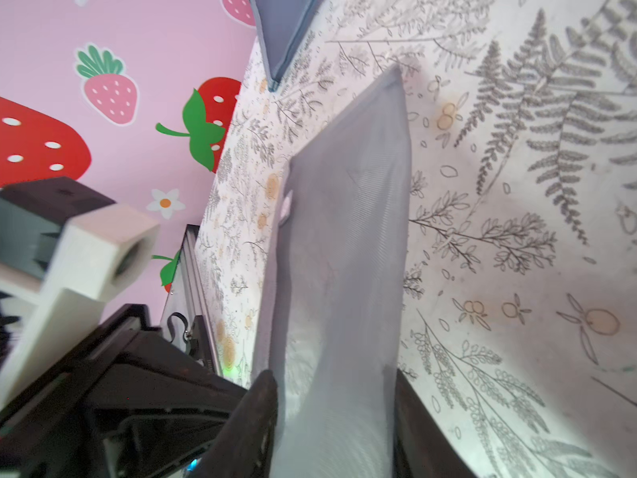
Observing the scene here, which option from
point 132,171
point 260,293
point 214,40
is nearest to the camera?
point 260,293

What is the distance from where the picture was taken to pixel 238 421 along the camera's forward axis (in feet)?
0.24

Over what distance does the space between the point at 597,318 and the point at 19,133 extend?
614mm

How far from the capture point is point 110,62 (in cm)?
38.7

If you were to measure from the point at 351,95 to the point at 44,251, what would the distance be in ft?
0.66

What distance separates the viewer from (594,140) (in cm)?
9.6

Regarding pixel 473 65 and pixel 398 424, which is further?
pixel 473 65

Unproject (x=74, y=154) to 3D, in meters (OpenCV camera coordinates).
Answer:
(-0.375, -0.121, 0.425)

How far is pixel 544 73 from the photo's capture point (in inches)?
4.33

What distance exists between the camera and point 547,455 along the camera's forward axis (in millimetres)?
98

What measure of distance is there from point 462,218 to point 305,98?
0.643ft

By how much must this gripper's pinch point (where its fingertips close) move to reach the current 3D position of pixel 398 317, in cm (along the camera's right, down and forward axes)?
(4.3, -0.7, 5.8)

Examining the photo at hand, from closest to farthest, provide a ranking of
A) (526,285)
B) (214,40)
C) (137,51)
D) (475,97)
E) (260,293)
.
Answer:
(526,285) < (475,97) < (260,293) < (137,51) < (214,40)

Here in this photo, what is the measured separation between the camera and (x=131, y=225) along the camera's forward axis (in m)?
0.13

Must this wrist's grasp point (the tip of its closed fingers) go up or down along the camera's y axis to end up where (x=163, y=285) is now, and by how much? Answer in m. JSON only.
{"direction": "down", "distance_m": 0.049}

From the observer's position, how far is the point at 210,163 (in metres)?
0.53

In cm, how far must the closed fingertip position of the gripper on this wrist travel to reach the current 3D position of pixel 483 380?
7.4

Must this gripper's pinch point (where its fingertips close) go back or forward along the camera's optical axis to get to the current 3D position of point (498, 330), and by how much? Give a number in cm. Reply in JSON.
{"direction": "forward", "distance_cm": 1.9}

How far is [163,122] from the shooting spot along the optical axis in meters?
0.46

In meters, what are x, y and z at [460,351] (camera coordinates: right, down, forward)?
(0.068, 0.050, 0.126)

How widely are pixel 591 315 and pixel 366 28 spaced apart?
218mm

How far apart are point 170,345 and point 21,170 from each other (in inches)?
17.99

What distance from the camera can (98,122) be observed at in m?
0.42

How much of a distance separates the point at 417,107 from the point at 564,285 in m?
0.11

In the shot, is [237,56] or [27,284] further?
[237,56]

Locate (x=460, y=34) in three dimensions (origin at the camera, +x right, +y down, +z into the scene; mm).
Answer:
(78, -105, 142)

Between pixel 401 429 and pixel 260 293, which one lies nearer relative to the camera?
pixel 401 429
